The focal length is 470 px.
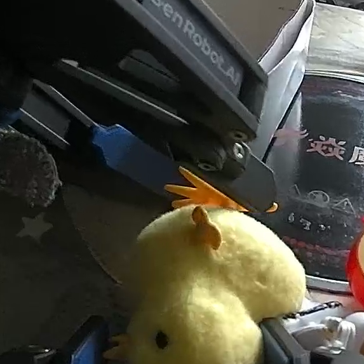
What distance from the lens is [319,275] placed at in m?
0.21

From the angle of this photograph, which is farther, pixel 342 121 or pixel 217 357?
pixel 342 121

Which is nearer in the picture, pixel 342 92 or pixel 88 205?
pixel 88 205

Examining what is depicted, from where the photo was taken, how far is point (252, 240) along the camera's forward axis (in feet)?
0.44

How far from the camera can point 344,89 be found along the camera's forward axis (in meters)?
0.36

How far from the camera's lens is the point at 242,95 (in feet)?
0.39

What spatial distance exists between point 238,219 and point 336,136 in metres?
0.19

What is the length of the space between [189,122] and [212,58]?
2.7cm

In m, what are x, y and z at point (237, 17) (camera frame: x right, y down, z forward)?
(0.042, -0.128, 0.349)

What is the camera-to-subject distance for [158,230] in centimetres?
13.8

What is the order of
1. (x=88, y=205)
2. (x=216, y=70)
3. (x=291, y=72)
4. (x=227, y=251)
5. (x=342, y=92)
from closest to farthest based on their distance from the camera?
(x=216, y=70) < (x=227, y=251) < (x=88, y=205) < (x=291, y=72) < (x=342, y=92)

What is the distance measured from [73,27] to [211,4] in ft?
0.94

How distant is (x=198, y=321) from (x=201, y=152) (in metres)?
0.05

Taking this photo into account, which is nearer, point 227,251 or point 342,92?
point 227,251

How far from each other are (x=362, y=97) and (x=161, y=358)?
29.8 cm

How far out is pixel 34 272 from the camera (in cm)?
20.7

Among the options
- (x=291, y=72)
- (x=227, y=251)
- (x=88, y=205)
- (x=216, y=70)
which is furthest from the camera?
(x=291, y=72)

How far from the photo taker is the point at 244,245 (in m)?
0.13

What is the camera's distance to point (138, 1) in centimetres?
8.6

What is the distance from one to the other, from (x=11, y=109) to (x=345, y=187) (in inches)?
7.76

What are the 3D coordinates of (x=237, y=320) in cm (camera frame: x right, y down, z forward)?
(1.4, 3.5, 11.6)

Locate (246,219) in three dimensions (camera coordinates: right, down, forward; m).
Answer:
(0.020, 0.011, 0.142)

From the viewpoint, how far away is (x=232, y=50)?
10.9 centimetres
